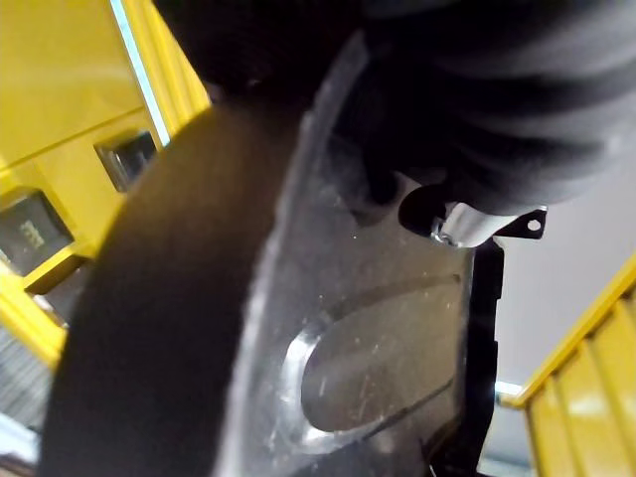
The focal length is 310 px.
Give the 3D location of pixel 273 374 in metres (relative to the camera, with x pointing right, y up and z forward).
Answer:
(-0.018, -0.041, 0.107)

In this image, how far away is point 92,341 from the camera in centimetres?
5.6

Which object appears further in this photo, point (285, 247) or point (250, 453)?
point (250, 453)

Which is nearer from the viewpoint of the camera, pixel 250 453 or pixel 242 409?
pixel 242 409

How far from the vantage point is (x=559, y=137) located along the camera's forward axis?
0.055 metres

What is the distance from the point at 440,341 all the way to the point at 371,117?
0.172m

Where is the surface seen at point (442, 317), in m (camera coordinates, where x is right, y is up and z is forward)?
(0.074, -0.038, 0.194)

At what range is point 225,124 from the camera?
6.9 centimetres

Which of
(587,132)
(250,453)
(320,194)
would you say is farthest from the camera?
(250,453)

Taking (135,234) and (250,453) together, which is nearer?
(135,234)

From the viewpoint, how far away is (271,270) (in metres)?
0.061

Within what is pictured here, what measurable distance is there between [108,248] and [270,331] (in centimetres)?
5.3

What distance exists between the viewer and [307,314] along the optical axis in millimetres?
118

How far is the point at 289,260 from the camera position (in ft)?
0.232

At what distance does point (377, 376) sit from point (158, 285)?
12.2 centimetres

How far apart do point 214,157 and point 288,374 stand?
0.082 metres

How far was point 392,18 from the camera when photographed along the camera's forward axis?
0.045 metres

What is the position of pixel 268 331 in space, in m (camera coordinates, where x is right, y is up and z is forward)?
(-0.018, -0.024, 0.098)

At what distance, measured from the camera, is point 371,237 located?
0.340 ft

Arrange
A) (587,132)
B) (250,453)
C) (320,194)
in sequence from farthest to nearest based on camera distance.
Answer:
(250,453) → (320,194) → (587,132)

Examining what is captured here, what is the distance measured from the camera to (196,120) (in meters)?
0.072

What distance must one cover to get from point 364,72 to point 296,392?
3.10 inches
